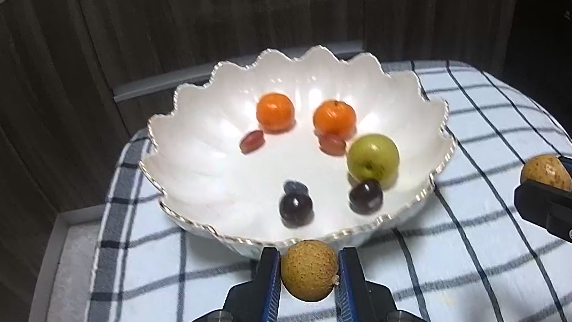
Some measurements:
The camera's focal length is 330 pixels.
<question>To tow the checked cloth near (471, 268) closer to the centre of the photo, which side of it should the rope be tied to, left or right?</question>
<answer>left</answer>
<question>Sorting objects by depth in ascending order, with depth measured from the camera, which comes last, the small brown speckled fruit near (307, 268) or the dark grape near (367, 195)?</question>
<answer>the dark grape</answer>
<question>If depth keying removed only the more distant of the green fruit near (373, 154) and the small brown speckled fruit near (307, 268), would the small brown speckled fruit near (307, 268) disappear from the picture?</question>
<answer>no</answer>
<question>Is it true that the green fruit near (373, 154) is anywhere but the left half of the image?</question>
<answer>yes</answer>
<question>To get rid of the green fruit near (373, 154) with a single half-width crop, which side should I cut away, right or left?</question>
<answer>right</answer>
